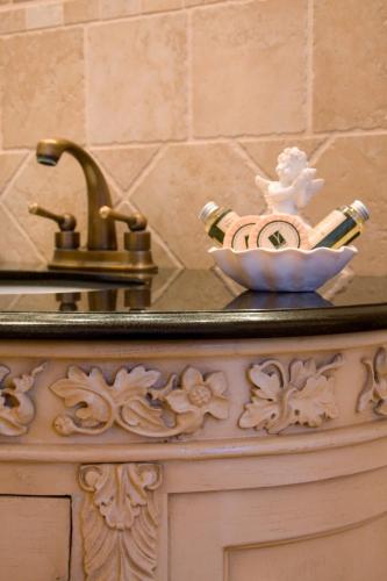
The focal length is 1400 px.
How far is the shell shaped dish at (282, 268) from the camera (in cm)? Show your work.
Endpoints: (209, 254), (356, 254)
Physical span ≈ 15.5 cm
Span in the image = 356 - 209 = 147 px
Depth = focal length × physical span / span in the image = 1400 × 15.5 / 147 = 147.6 cm
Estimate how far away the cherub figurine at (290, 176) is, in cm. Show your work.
Endpoints: (267, 212), (314, 167)
Physical span ≈ 7.3 cm
Span in the image = √((314 - 267)² + (212 - 167)²) = 65 px
Depth = focal length × physical span / span in the image = 1400 × 7.3 / 65 = 157.2 cm
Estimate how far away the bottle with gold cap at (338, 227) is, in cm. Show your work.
Endpoints: (309, 243), (369, 213)
Physical span ≈ 7.2 cm
Span in the image = √((369 - 309)² + (243 - 213)²) = 67 px
Depth = focal length × physical span / span in the image = 1400 × 7.2 / 67 = 150.4 cm
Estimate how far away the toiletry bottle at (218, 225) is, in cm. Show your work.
Endpoints: (230, 208), (213, 240)
Physical span ≈ 4.1 cm
Span in the image = √((230 - 213)² + (240 - 208)²) = 36 px
Depth = focal length × physical span / span in the image = 1400 × 4.1 / 36 = 159.4 cm
